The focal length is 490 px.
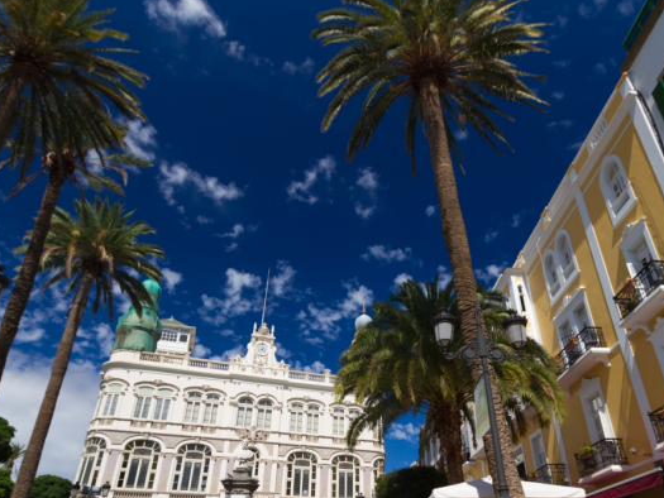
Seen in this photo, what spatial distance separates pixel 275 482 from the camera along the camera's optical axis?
1379 inches

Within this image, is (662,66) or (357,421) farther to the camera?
(357,421)

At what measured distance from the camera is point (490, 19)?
48.6ft

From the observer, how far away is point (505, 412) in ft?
42.0

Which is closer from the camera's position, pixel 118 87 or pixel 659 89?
pixel 659 89

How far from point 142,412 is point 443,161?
30.8m

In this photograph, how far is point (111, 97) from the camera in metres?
17.2

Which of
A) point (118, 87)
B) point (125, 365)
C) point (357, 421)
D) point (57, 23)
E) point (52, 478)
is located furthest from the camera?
point (52, 478)

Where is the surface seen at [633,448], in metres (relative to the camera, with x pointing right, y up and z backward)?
(8.99, -5.95, -13.59)

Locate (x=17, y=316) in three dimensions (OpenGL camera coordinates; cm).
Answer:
(-1010, -226, -1627)

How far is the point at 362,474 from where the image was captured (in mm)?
36836

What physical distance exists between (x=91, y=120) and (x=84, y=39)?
251cm

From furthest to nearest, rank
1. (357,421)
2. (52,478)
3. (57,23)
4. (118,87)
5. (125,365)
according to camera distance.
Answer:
(52,478), (125,365), (357,421), (118,87), (57,23)

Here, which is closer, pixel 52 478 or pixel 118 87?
pixel 118 87

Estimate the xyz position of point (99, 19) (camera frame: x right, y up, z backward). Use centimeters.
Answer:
(-711, 698, -1628)

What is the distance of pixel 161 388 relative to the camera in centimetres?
3651

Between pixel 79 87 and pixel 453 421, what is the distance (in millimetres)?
16270

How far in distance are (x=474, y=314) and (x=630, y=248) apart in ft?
25.5

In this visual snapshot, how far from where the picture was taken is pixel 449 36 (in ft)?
48.8

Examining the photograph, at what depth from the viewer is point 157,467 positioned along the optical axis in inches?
1333

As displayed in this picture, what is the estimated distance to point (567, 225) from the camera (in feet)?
63.6

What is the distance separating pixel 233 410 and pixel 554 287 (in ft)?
86.0

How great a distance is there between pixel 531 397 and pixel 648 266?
5.20 meters
